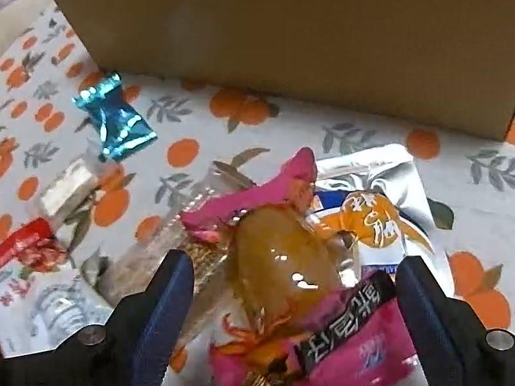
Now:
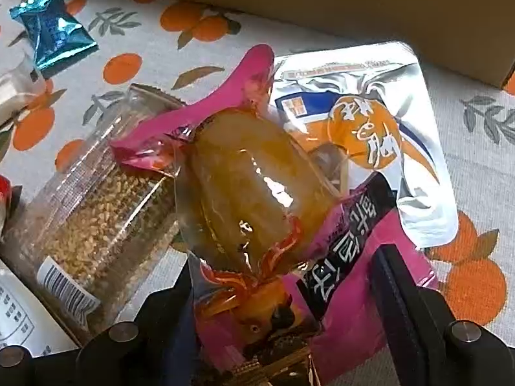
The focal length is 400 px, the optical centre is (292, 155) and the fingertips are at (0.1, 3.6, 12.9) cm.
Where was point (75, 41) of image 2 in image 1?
[138, 131]
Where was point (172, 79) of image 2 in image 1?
[228, 161]
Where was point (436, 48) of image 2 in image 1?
[442, 114]
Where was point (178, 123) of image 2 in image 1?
[236, 205]
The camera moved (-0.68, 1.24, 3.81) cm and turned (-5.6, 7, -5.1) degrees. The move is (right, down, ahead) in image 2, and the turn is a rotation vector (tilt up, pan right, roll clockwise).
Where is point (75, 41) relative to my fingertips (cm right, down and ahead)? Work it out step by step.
Same point in image 1: (138, 131)
Lens distortion: too large to triangulate
Depth by eye ≈ 18.7 cm
Right of the camera ≈ -11.8 cm
Down from the camera ≈ -6.2 cm
Offset = (right, down, depth) - fingertips = (-11.8, -6.2, 18.7) - (0.1, 3.6, 12.9) = (-11.9, -9.8, 5.8) cm
Between the fingers? no
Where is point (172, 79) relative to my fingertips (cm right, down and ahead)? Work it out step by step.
Same point in image 1: (228, 161)
Lens distortion: too large to triangulate
Depth by eye ≈ 17.6 cm
Right of the camera ≈ -5.5 cm
Down from the camera ≈ -3.5 cm
Offset = (right, down, depth) - fingertips = (-5.5, -3.5, 17.6) - (0.1, 3.6, 12.9) = (-5.6, -7.1, 4.7) cm
Between the fingers? no
